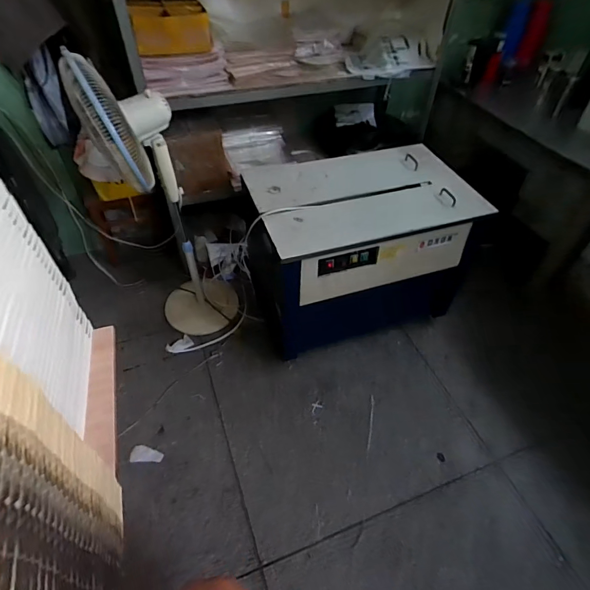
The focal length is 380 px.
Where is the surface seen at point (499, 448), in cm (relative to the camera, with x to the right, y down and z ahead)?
(80.3, 60.3, 150.6)

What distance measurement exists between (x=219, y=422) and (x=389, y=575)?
805mm

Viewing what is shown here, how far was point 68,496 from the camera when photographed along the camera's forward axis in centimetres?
48.4

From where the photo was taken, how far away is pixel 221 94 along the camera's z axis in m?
1.566

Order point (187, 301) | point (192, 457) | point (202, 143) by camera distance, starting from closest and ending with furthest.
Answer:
point (192, 457)
point (202, 143)
point (187, 301)

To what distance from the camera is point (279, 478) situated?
57.03 inches

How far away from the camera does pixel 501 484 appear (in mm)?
1384

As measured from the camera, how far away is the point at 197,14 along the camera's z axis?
1392 millimetres

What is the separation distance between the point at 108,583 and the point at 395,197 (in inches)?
58.96

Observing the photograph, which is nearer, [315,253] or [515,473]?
[315,253]

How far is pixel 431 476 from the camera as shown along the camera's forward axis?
4.756 ft

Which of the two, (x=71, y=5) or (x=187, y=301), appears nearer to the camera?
(x=71, y=5)

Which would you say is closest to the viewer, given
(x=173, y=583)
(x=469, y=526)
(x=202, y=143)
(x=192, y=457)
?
(x=173, y=583)

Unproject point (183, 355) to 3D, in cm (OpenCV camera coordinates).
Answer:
(-51.5, 28.2, 177.7)

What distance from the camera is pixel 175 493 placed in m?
1.389

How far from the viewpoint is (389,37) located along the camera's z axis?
5.819 feet

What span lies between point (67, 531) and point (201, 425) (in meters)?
1.153

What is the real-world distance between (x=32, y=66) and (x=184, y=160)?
651 mm

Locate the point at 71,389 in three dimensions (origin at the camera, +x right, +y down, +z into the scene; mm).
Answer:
(-454, 192, 781)

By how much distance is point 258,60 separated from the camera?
1570 millimetres

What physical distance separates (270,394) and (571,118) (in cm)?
186.4

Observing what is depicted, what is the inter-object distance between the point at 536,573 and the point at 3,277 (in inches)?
66.18
